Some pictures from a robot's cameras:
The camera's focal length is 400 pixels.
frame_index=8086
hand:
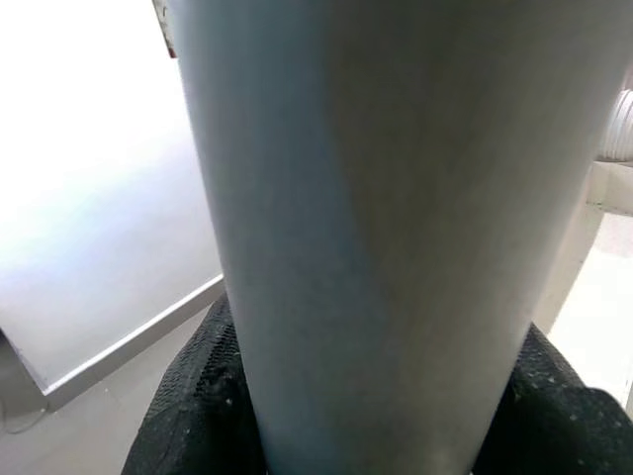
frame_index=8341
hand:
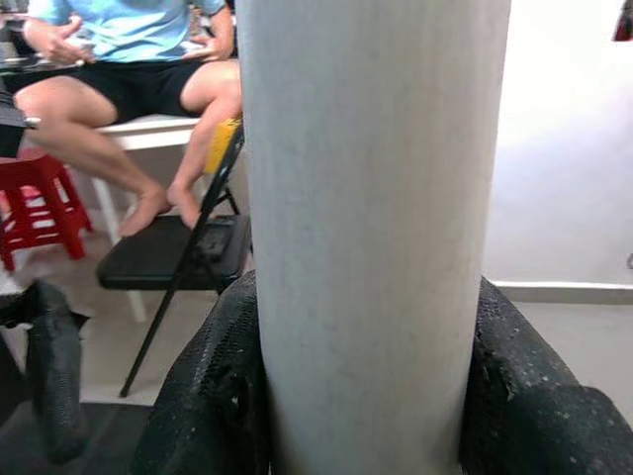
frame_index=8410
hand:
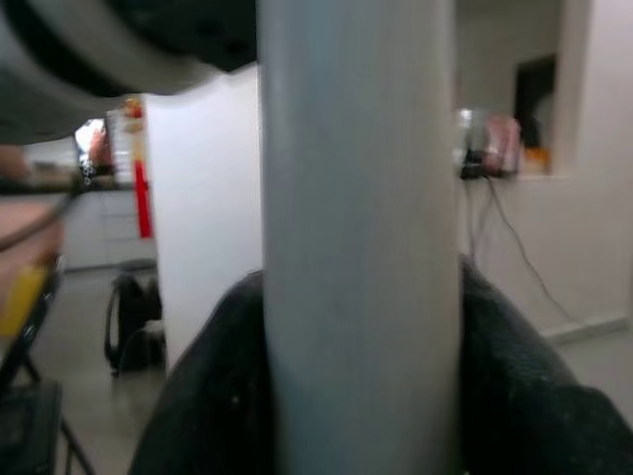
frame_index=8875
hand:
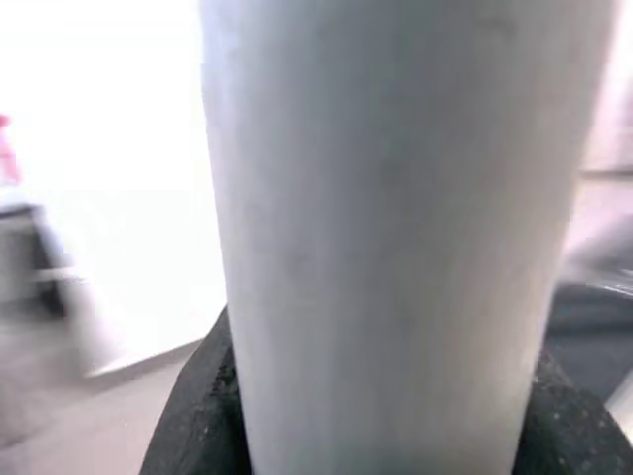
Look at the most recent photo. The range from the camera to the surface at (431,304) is 4.8 centimeters.
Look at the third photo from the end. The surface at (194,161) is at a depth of 100.7 centimeters.
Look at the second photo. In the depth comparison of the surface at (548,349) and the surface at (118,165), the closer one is the surface at (548,349).
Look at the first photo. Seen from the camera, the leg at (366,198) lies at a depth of 4.2 centimeters.
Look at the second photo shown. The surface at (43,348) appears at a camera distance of 17.1 centimeters.
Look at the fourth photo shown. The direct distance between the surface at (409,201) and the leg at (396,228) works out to 0.3 centimeters.
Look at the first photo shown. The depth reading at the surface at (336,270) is 4.6 centimeters.
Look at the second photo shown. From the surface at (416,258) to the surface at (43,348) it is 18.4 centimeters.
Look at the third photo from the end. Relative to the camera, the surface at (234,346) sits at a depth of 6.3 centimeters.
